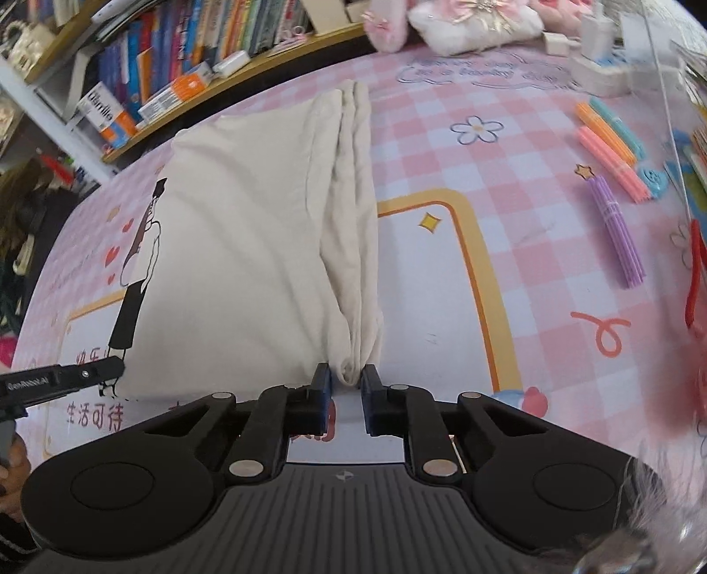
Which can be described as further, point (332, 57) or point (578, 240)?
point (332, 57)

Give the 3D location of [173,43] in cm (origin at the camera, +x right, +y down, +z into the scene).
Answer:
(-29.2, -43.0, 38.7)

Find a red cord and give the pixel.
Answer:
[694, 282]

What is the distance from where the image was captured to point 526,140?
0.204 m

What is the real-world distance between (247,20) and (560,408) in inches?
24.04

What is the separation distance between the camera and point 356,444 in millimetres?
153

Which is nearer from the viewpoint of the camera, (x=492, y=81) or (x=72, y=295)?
(x=492, y=81)

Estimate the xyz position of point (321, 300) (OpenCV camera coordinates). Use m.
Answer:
(-0.011, 0.003, 0.163)

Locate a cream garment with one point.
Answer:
[248,230]

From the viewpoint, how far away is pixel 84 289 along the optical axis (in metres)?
0.355

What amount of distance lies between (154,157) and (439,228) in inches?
20.07

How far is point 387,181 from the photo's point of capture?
23.0cm

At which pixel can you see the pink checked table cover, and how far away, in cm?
(442, 146), 22.9 cm

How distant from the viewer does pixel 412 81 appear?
0.960ft

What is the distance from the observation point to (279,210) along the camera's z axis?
0.202m

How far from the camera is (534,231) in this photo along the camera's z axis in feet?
0.558

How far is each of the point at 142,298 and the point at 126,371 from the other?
64 mm

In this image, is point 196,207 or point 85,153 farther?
point 85,153

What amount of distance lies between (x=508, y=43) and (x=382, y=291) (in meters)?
0.365

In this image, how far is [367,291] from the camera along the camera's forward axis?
0.168 metres
